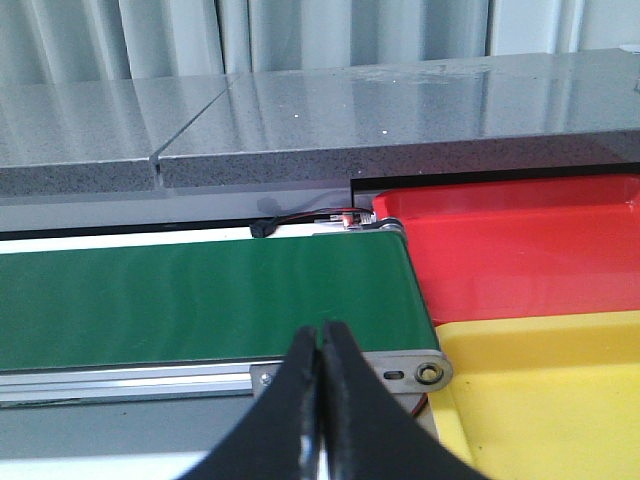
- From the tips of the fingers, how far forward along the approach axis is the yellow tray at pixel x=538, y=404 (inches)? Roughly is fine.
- Approx. 6 inches.
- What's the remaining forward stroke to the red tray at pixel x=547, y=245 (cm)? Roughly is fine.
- Approx. 36 centimeters.
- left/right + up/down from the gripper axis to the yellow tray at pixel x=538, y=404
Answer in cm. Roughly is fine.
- Right 14 centimeters, down 14 centimeters.
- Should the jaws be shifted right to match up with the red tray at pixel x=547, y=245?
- Yes.
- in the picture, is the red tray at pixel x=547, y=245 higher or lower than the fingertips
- Higher.
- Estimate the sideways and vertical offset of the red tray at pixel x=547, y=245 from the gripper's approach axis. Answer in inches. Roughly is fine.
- Right 9 inches, down 5 inches.
